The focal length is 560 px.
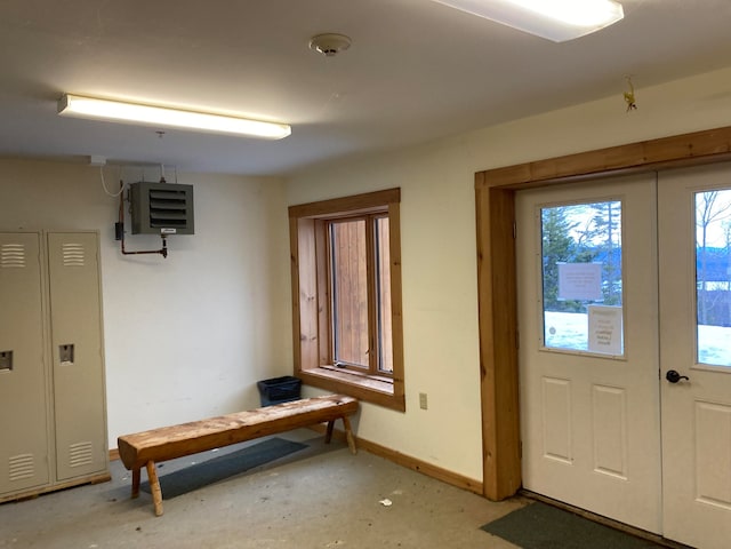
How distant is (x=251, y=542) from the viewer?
10.0 feet

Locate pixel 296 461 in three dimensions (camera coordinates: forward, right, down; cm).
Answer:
(425, -52, 141)

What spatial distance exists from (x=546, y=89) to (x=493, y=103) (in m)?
0.30

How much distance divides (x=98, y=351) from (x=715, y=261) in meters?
3.83

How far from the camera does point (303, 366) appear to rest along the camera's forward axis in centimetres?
518

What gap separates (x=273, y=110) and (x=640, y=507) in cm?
285

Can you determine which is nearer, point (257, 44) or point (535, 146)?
point (257, 44)

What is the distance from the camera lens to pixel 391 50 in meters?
2.14

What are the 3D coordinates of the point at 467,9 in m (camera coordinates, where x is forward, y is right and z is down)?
(1.67, 0.30, -0.78)

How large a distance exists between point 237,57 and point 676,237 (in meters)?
2.24

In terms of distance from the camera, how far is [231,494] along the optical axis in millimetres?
3674

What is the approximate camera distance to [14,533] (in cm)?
323

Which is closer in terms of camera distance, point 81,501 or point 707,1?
point 707,1

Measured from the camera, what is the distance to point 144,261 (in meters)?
4.58

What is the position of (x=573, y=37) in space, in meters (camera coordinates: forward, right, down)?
(1.92, 0.71, -0.81)

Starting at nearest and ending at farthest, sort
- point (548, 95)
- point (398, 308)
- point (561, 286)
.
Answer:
1. point (548, 95)
2. point (561, 286)
3. point (398, 308)

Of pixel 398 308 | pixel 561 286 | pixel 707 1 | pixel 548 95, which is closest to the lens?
pixel 707 1

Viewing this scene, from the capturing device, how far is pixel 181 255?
187 inches

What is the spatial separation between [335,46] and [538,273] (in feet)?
6.48

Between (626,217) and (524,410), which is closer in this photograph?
(626,217)

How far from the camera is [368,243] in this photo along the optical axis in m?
4.73

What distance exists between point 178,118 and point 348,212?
6.59ft

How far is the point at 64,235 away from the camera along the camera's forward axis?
12.6ft
